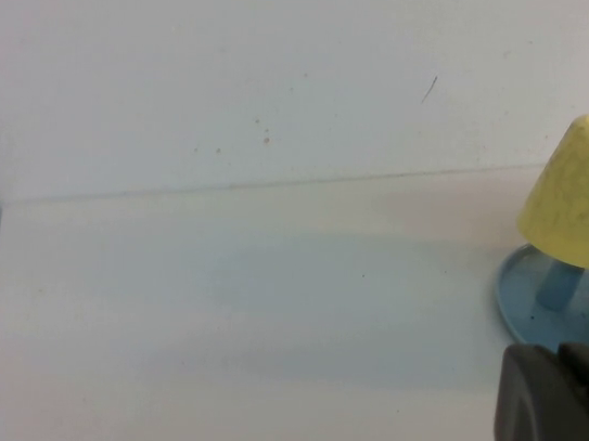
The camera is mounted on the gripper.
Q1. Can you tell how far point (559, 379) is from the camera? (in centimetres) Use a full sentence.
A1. The range from the camera to point (559, 379) is 9.5 cm.

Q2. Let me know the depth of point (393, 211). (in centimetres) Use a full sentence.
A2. The range from the camera to point (393, 211) is 59.0 cm.

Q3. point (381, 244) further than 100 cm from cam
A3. nope

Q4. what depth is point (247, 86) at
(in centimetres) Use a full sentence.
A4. The camera sees point (247, 86) at a depth of 55.5 cm.

